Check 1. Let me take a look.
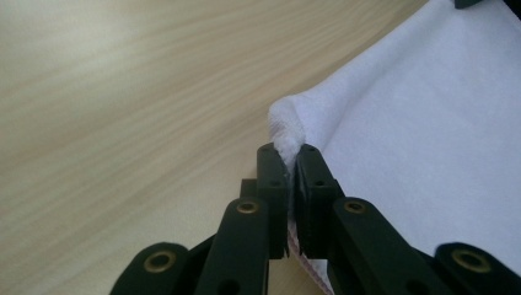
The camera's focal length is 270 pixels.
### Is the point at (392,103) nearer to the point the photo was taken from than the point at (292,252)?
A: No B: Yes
A

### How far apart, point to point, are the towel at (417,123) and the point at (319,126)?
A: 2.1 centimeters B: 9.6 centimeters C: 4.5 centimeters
B

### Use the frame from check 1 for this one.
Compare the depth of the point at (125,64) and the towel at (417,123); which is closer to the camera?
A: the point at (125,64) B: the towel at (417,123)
A

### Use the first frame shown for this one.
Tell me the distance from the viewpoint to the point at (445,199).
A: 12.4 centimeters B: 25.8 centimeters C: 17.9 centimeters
C

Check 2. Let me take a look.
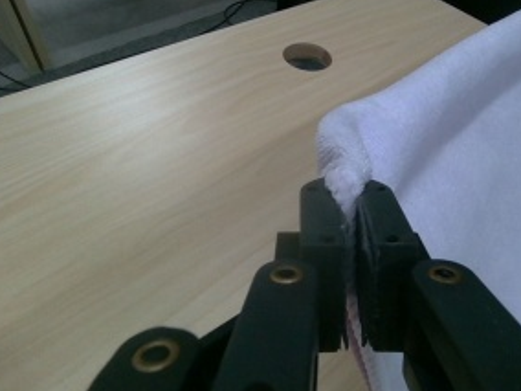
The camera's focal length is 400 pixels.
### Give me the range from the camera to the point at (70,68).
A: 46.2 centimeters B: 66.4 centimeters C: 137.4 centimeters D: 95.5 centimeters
C

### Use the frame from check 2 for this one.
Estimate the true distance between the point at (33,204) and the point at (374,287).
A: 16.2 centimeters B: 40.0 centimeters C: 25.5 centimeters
C

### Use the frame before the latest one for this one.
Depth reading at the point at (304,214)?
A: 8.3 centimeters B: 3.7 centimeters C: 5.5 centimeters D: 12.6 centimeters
A

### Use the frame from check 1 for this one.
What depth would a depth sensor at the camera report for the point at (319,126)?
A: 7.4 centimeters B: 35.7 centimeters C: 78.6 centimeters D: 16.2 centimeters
D

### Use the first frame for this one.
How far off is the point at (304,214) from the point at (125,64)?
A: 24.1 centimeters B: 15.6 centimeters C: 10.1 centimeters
B

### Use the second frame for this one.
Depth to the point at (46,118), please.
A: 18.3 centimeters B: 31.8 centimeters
B

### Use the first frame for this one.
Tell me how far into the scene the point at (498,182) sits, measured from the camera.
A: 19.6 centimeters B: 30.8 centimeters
A

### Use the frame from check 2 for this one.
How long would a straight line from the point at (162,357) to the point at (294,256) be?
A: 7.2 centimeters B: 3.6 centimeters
B

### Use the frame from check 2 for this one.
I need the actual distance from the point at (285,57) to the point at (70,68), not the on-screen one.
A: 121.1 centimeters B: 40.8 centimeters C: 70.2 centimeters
A

